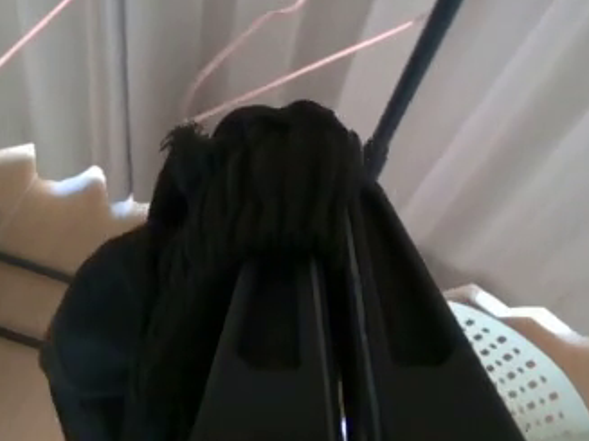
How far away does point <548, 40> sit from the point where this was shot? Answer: 89.7 cm
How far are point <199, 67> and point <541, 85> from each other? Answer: 62.1 cm
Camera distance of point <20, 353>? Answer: 124.7 cm
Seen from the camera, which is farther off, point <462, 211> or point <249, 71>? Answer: Point <462, 211>
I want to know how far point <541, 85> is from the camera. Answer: 97.7 cm
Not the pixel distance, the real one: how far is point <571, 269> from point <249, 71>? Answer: 85.1 cm
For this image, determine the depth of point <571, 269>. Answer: 134.5 cm
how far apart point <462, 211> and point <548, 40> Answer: 46.5 cm
